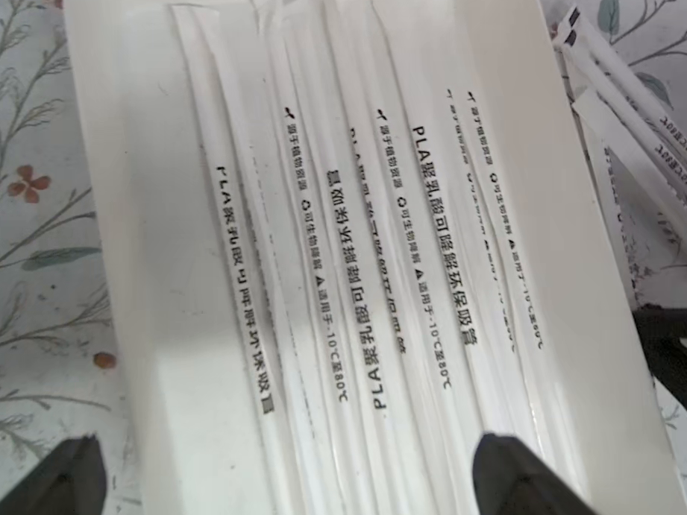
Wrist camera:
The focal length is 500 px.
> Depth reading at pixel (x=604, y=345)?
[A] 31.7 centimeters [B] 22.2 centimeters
[B] 22.2 centimeters
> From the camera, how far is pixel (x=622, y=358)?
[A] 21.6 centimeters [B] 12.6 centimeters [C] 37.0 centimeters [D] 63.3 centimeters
[A] 21.6 centimeters
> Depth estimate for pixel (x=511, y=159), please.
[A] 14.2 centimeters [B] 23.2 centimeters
[B] 23.2 centimeters
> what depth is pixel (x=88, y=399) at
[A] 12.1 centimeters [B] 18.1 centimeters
[B] 18.1 centimeters
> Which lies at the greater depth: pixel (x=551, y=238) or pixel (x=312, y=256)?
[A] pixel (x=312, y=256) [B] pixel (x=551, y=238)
[B] pixel (x=551, y=238)
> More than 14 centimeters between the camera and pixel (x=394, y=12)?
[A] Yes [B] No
[A] Yes
